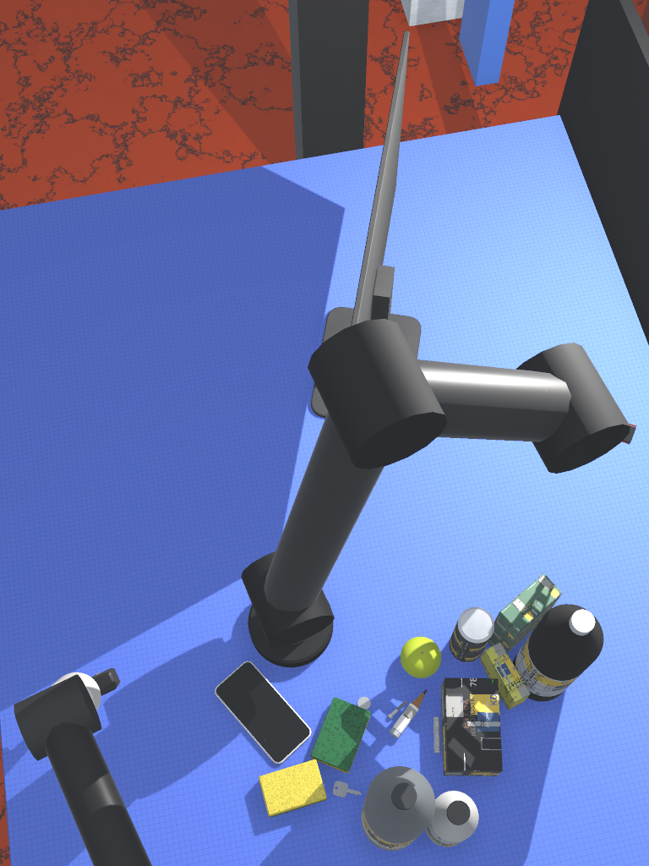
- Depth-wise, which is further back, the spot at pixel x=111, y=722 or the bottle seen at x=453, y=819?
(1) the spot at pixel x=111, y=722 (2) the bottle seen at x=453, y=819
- 1
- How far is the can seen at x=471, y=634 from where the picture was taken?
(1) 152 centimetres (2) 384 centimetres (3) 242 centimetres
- 1
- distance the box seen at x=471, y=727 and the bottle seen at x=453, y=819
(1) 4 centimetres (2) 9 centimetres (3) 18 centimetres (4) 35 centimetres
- 3
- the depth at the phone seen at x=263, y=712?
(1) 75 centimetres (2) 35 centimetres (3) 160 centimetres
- 3
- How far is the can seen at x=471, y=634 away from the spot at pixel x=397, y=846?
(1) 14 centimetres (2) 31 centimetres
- 2
